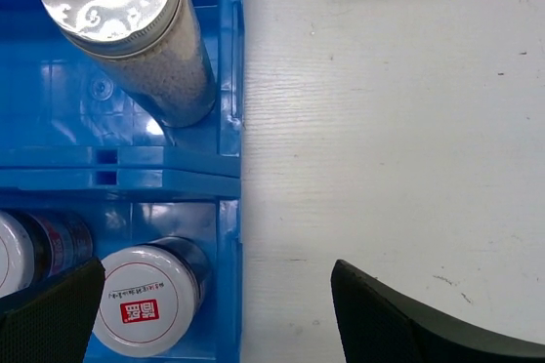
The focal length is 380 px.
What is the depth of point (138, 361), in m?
0.298
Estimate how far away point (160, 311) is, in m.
0.205
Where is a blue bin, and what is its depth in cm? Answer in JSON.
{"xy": [20, 130], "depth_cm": 30.7}
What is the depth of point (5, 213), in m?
0.218
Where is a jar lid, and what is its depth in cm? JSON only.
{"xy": [150, 296], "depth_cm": 20.5}
